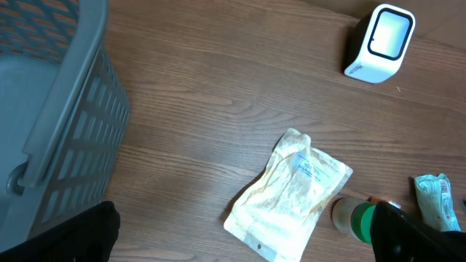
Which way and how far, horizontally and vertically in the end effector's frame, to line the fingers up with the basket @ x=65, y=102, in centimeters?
Left: 11.2 centimeters; up: 2.1 centimeters

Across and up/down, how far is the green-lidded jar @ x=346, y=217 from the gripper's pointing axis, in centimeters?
Right: 19.3 centimeters; down: 23.6 centimeters

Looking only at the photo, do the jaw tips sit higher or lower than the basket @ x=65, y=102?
Lower

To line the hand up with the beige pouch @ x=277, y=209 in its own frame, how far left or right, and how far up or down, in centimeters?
Right: 7.7 centimeters; down: 23.2 centimeters

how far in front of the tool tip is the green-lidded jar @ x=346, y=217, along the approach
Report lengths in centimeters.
22.4 centimeters

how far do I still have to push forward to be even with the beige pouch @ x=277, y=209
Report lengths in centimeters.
24.0 centimeters

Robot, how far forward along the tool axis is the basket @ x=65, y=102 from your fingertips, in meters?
0.079 meters

